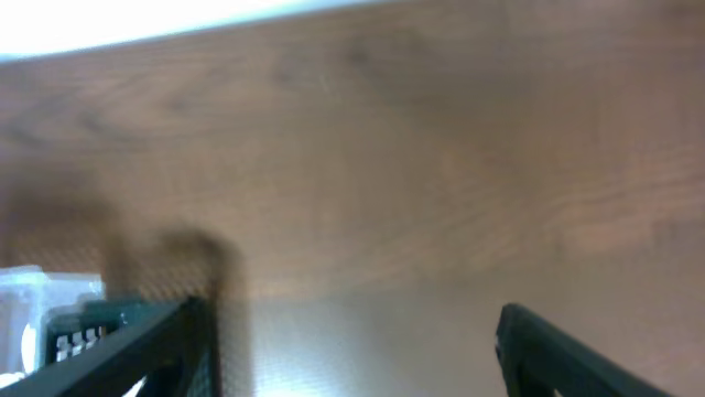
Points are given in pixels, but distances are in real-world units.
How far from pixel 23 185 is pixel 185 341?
0.49m

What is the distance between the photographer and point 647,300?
1.212ft

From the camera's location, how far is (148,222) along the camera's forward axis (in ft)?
1.34

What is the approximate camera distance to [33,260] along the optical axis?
406 millimetres

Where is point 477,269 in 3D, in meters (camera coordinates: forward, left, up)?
(0.383, -0.138, -0.078)

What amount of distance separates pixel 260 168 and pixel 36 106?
298 millimetres

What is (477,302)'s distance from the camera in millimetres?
377

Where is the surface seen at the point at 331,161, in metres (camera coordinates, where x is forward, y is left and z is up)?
(0.411, 0.021, 0.041)

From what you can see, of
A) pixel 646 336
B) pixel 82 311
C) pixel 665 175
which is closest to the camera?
pixel 82 311

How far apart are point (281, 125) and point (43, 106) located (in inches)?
11.88

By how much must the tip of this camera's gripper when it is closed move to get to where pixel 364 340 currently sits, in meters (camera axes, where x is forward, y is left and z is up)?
(0.281, -0.016, -0.116)

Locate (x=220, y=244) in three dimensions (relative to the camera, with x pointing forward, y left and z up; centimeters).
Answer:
(40.0, 14.4, -5.3)

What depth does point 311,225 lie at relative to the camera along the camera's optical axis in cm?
39.9

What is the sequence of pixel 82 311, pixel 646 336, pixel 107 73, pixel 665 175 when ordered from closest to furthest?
pixel 82 311, pixel 646 336, pixel 665 175, pixel 107 73

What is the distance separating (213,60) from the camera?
440 mm

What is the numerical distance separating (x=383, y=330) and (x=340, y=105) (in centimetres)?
25.7

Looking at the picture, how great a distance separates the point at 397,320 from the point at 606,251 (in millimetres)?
236

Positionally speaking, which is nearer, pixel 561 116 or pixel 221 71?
pixel 561 116

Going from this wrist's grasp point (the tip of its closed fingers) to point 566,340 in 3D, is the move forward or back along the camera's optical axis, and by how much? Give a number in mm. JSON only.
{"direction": "back", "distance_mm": 23}

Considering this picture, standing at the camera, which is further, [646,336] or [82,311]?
[646,336]

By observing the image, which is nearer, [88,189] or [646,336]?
[646,336]

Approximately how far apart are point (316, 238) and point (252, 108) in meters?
0.17

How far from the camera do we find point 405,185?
1.320 feet

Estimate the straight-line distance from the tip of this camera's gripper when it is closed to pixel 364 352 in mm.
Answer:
307

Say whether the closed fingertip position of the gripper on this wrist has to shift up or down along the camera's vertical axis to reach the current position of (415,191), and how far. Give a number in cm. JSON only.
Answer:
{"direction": "up", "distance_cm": 4.1}

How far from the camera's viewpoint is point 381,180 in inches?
15.93

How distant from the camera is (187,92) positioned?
0.43 metres
